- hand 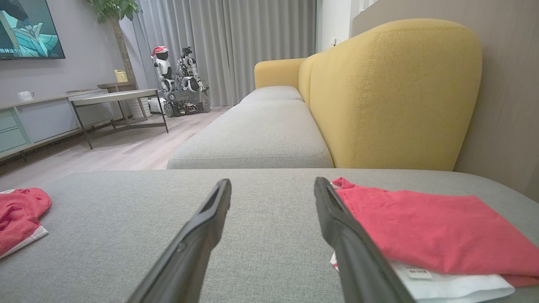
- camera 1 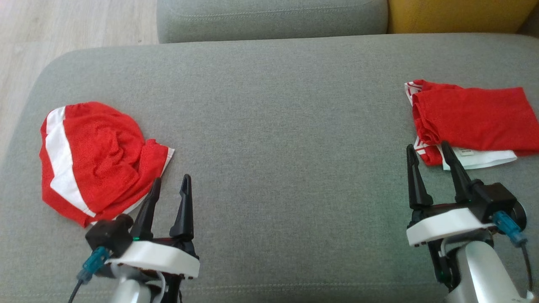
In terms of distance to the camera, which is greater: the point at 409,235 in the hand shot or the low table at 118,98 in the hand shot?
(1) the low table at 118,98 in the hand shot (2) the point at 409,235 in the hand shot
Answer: 1
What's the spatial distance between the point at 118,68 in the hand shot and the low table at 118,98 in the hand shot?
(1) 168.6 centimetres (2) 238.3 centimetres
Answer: 1
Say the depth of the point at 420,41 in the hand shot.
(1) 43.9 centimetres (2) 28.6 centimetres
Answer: 1
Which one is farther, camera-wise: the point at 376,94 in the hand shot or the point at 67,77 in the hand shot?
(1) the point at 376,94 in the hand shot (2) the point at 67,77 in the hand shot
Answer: 2
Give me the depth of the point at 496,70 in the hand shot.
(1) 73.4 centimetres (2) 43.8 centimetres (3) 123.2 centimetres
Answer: 2
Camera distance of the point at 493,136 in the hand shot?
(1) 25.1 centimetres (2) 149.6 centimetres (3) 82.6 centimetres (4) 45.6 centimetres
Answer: 4
